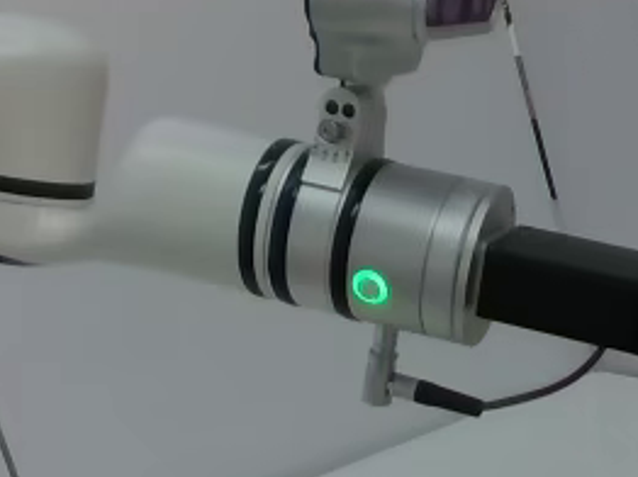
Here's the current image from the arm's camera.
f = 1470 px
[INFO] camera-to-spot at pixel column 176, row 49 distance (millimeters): 940
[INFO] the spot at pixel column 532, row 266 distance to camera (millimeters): 488
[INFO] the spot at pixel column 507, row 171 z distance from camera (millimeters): 1018
